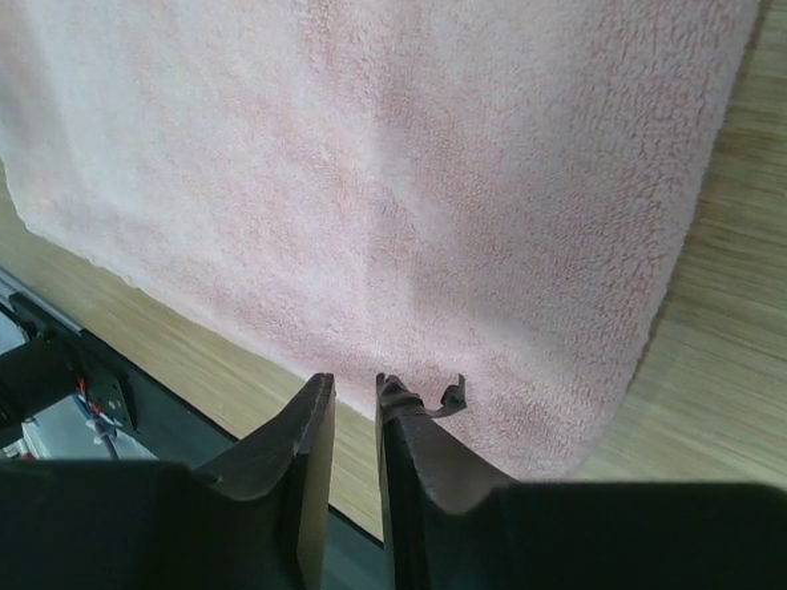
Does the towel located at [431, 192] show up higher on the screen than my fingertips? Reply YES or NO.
YES
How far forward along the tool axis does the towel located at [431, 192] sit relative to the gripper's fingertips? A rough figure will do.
54 mm
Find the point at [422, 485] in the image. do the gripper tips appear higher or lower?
higher
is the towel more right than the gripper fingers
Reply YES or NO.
YES
